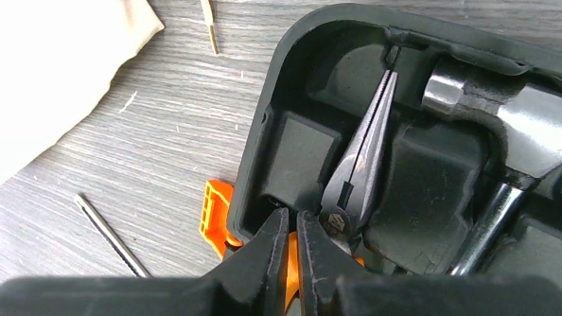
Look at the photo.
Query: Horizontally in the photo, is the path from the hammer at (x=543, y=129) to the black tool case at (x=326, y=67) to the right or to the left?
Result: left
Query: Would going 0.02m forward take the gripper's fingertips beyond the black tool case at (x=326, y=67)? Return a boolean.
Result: false
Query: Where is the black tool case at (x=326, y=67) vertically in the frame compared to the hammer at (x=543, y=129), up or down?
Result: up
